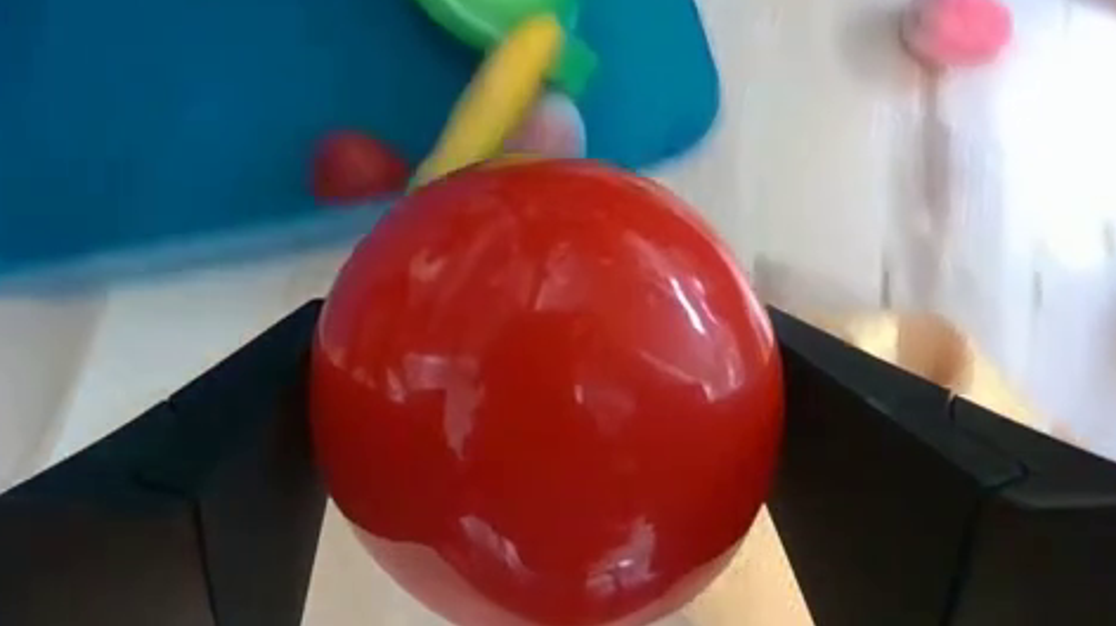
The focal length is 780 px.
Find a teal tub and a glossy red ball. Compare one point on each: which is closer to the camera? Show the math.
Teal tub: pixel (10, 62), depth ≈ 20.9 cm
Glossy red ball: pixel (542, 388), depth ≈ 7.3 cm
Comparison: 7.3 < 20.9
Closer: glossy red ball
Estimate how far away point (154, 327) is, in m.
0.200
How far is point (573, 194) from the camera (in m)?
0.081
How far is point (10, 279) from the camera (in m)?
0.146
